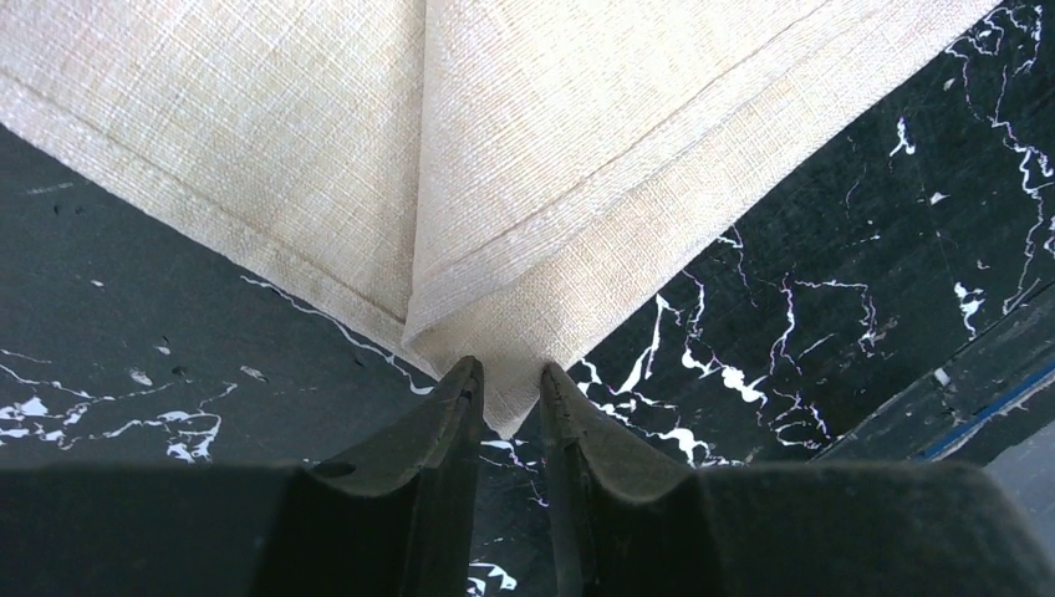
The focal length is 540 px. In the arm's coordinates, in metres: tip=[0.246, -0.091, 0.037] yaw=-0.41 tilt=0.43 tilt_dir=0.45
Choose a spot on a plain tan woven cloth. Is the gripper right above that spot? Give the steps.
Plain tan woven cloth: pixel (467, 162)
Going straight down, the gripper lands at: (497, 342)
Error right in the image: about -0.008 m
Error up in the image: about 0.056 m
Image right, in the arm's axes = (cos(yaw), sin(yaw)) = (cos(-0.41), sin(-0.41)) = (0.917, -0.399)
Image up, in the arm's axes = (-sin(yaw), cos(yaw)) = (0.399, 0.917)
Move = error right * image right + error up * image up = -0.008 * (0.917, -0.399) + 0.056 * (0.399, 0.917) = (0.015, 0.055) m
New position = tip + move = (0.246, -0.091) + (0.015, 0.055) = (0.261, -0.036) m
Length of the move = sqrt(0.015^2 + 0.055^2) = 0.057 m
Lined up (within 0.02 m)? 0.057 >= 0.02, so no
